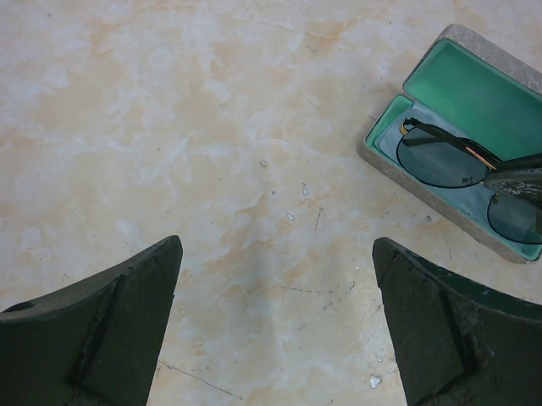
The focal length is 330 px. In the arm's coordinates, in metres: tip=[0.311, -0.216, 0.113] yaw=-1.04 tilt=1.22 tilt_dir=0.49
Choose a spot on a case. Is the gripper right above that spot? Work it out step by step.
Case: pixel (469, 80)
Spot straight below the gripper: (265, 274)
Error right in the image ≈ 0.138 m
Error up in the image ≈ 0.127 m
Image right, in the arm's axes = (cos(yaw), sin(yaw)) = (cos(-1.04), sin(-1.04)) = (0.506, -0.862)
Image up, in the arm's axes = (-sin(yaw), cos(yaw)) = (0.862, 0.506)
Move = error right · image right + error up · image up = 0.138 · (0.506, -0.862) + 0.127 · (0.862, 0.506) = (0.179, -0.055) m
Goal = tip + move = (0.311, -0.216) + (0.179, -0.055) = (0.490, -0.271) m
Length of the move = √(0.179² + (-0.055)²) = 0.187 m
Lined up (within 0.02 m)? 0.187 ≥ 0.02, so no
